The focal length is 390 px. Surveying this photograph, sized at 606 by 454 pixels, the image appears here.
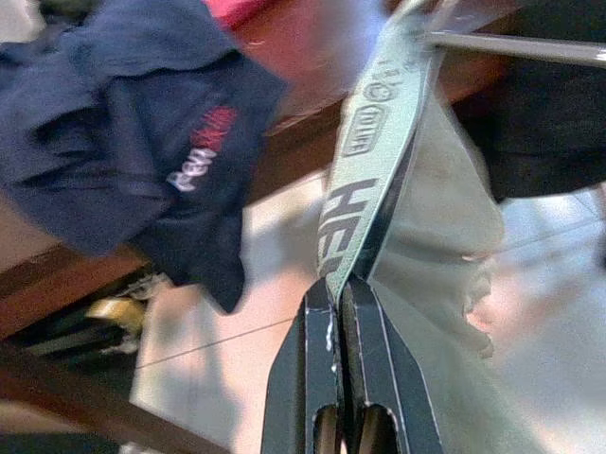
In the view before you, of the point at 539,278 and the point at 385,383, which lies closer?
the point at 385,383

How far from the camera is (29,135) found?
0.847ft

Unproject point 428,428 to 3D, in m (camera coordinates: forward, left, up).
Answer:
(0.064, -0.020, -0.034)

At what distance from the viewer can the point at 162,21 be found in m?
0.301

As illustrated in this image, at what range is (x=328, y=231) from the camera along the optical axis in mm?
119

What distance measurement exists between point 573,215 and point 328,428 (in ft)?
3.479

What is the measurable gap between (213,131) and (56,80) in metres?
0.111

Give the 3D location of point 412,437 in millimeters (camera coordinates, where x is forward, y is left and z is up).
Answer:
(63, -18, -35)

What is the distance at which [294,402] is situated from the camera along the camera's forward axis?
0.228 feet

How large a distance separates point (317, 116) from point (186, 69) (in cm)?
11.9

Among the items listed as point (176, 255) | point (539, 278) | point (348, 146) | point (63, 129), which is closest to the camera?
point (348, 146)

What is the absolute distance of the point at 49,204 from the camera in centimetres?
30.2

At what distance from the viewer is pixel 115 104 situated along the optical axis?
0.270 metres

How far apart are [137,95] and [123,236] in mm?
118

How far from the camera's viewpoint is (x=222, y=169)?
1.029 feet

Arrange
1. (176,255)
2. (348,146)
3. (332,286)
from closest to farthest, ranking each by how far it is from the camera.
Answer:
(332,286) < (348,146) < (176,255)

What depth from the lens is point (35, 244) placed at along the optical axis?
34.8cm

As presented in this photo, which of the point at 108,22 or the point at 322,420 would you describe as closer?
the point at 322,420

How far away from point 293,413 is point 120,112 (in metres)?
0.267

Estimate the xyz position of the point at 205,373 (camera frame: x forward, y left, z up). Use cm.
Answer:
(99.0, 26.0, -38.2)

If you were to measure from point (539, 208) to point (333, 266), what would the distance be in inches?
40.41

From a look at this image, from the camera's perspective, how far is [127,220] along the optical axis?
31.2cm
